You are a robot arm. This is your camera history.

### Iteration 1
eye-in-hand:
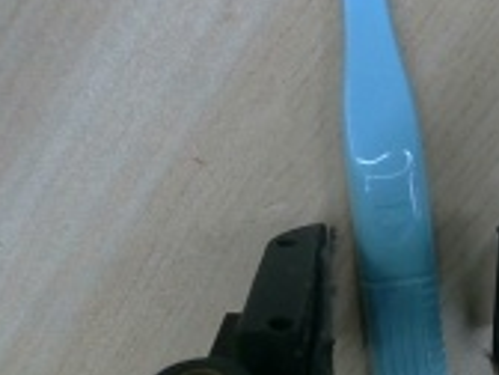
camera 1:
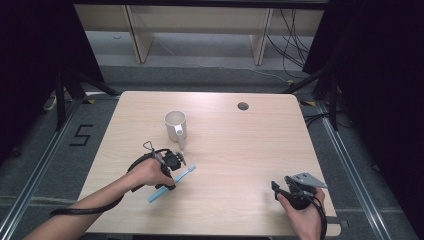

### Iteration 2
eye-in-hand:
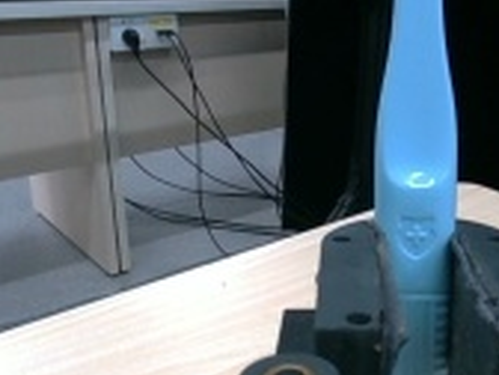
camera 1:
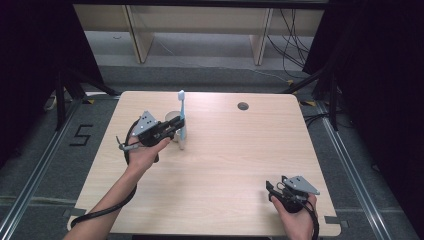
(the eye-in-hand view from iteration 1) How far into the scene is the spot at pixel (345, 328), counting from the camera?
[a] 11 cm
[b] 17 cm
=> a
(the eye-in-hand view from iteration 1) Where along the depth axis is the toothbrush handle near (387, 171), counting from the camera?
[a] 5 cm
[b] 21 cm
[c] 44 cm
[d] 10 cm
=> d
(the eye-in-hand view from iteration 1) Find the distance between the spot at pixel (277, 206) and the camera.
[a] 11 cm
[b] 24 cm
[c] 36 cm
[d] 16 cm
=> a
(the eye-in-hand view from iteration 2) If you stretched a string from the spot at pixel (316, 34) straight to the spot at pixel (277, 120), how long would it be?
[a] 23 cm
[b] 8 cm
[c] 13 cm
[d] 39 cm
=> d
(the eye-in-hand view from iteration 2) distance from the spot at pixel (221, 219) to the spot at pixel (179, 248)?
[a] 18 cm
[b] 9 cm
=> a
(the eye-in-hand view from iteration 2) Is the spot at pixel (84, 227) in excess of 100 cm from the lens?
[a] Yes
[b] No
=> a
